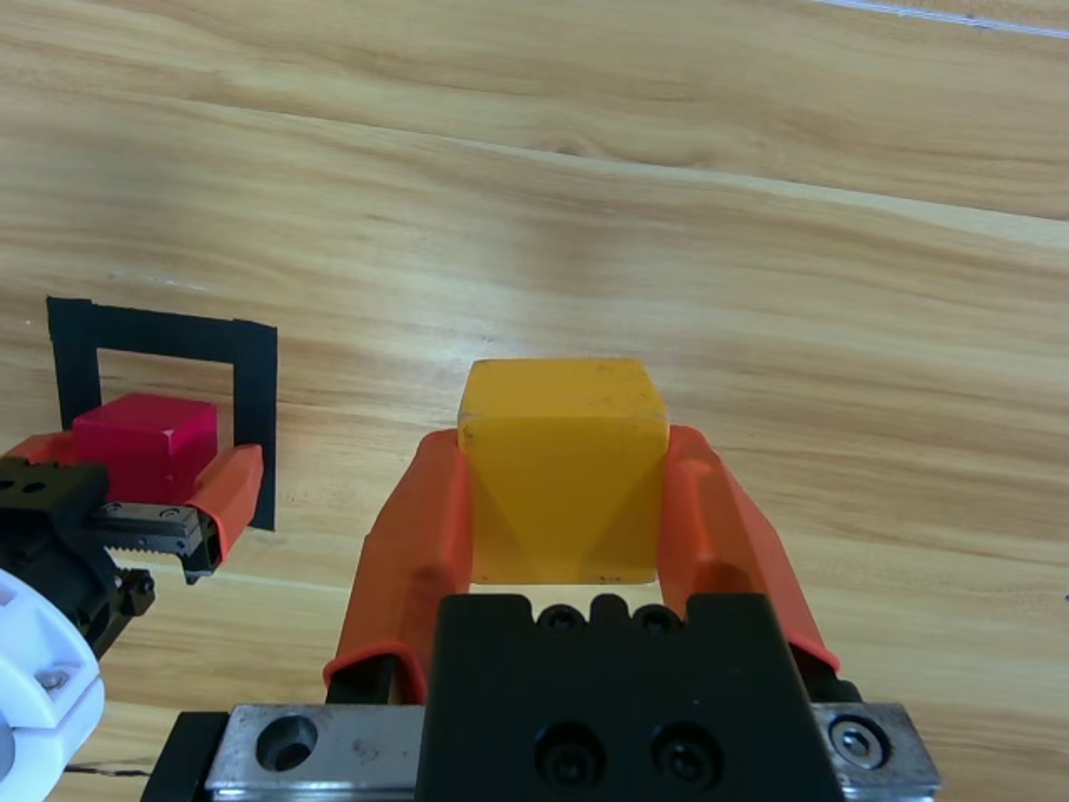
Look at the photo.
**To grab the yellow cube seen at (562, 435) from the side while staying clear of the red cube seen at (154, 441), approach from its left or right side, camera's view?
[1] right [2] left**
1

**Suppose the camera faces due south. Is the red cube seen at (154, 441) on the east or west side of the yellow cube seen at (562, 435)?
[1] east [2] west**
1

